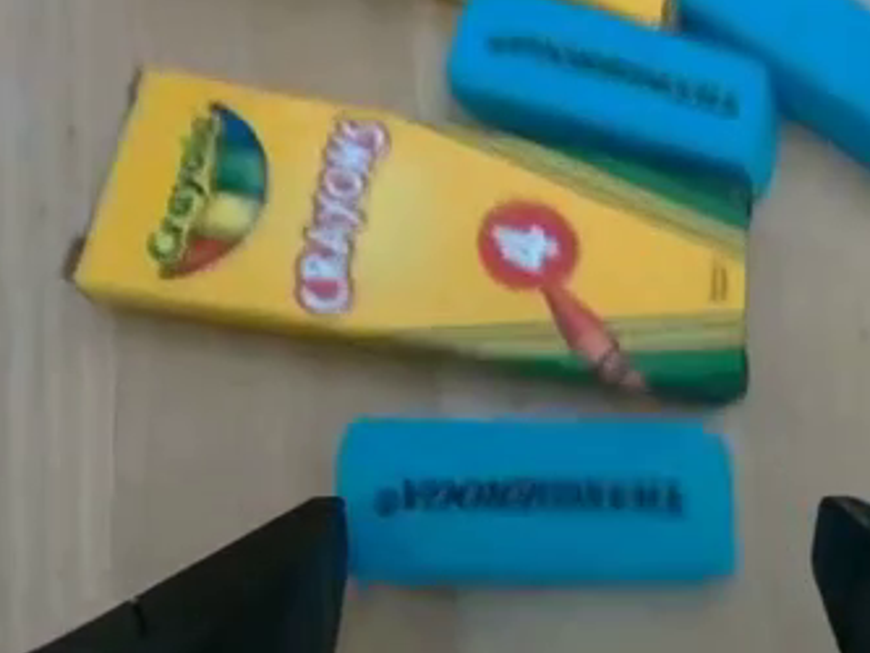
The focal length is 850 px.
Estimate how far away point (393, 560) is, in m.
0.111
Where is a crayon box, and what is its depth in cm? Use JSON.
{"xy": [416, 231], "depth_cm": 12.5}
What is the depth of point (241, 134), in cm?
12.7
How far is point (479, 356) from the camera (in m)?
0.122
